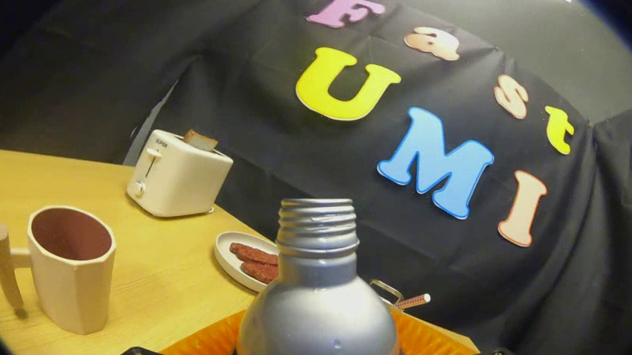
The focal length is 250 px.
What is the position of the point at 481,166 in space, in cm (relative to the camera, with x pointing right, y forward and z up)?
(54.0, 69.4, 6.1)

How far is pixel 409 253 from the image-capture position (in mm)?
667

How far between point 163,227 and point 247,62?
0.756m

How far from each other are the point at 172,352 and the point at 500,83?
3.924 feet

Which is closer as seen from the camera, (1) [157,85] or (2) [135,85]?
(2) [135,85]

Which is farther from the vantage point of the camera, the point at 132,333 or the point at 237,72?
the point at 237,72

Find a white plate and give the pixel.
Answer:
[228, 254]

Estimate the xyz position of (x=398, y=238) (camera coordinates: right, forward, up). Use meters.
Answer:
(0.242, 0.680, -0.198)

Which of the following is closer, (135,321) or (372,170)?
(135,321)

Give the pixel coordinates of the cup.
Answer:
(70, 266)

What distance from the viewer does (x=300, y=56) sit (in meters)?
0.824

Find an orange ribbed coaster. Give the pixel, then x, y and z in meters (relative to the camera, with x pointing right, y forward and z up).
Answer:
[432,341], at (0.054, 0.080, -0.082)

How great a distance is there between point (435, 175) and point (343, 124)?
334mm

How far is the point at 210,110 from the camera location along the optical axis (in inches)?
32.37

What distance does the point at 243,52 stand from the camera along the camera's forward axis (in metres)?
0.858

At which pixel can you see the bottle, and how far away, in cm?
(316, 339), 6.5 cm

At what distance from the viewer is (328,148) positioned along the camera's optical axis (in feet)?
2.458

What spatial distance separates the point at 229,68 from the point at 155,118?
1.240 feet

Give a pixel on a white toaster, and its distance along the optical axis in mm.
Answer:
(177, 175), 421 mm

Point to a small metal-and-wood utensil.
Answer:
(414, 301)

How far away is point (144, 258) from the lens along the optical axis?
27.9 cm

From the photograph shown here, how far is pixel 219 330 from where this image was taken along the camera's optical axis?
0.307ft

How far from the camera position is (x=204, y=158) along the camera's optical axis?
18.66 inches
